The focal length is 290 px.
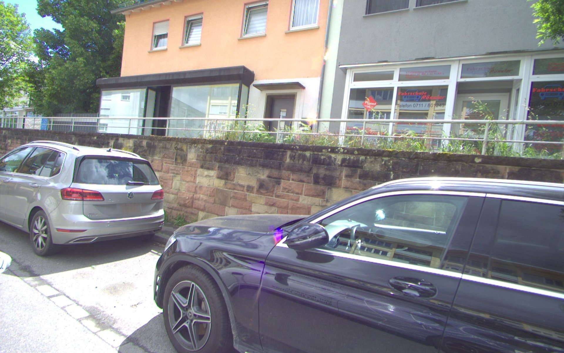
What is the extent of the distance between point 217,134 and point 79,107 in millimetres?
14060

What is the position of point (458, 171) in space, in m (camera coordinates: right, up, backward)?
(2.23, 0.16, -3.69)

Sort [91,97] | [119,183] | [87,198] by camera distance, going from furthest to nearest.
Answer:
1. [91,97]
2. [119,183]
3. [87,198]

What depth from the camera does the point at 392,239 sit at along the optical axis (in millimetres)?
3077

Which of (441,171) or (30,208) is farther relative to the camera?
(30,208)

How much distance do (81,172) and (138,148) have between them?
3323 millimetres

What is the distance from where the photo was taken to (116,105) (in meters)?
13.5

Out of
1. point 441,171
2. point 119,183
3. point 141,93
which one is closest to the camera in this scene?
point 441,171

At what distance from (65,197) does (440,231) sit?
4494 mm

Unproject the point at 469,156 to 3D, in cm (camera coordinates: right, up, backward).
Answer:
(245, 36, -382)

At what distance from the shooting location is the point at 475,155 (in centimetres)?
389

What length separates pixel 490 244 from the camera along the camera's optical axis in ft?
4.96

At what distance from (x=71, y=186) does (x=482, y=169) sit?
17.5 ft

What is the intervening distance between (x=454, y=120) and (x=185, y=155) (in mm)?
5054

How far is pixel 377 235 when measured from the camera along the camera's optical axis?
3011 mm

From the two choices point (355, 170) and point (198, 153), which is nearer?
point (355, 170)

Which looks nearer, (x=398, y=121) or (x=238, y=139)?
(x=398, y=121)

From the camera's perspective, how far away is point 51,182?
405 cm

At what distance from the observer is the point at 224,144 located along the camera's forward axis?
5663mm

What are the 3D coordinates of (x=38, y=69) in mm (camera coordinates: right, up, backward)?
(-14383, 6485, -17005)

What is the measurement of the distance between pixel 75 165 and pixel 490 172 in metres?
5.51

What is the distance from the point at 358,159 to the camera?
170 inches

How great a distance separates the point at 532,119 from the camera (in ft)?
12.1
